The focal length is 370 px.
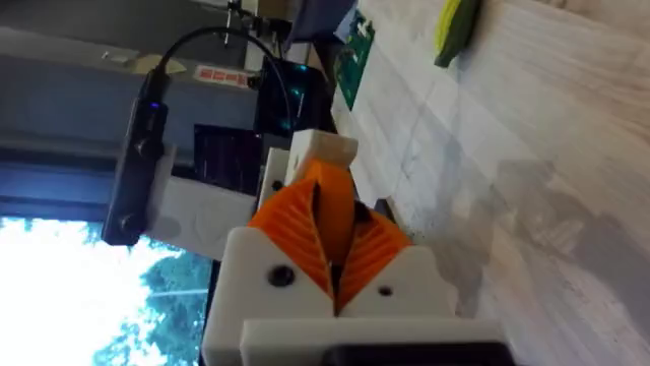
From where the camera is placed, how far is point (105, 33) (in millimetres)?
3482

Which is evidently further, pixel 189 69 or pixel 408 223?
pixel 189 69

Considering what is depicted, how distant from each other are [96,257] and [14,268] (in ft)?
1.910

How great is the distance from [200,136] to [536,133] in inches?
72.91

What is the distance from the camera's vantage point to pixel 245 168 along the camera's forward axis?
2.035 metres

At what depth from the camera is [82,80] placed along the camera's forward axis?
2.904 meters

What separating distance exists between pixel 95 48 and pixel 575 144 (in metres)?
3.823

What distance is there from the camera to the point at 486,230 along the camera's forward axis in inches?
12.48

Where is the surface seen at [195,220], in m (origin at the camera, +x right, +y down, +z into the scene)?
(-0.112, 0.035, 0.310)

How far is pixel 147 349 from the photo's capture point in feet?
10.869

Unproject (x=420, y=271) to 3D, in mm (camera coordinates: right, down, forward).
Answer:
(37, 38, 149)

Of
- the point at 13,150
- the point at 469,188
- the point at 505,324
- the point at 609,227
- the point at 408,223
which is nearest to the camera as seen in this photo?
the point at 609,227

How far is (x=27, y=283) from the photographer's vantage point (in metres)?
3.012

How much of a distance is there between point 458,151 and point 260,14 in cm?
217.9

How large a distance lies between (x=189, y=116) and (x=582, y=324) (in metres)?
3.173

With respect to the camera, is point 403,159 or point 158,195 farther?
point 403,159

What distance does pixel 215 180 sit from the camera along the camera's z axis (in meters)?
2.062

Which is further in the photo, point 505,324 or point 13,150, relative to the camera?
point 13,150

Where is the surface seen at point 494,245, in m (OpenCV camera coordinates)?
(0.136, 0.056, 0.306)

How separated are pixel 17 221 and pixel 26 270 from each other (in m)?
0.412

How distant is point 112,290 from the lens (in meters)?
3.204

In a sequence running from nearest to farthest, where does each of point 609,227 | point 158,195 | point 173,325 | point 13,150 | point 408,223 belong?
point 609,227 → point 158,195 → point 408,223 → point 13,150 → point 173,325

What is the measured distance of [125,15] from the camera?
3.619 meters
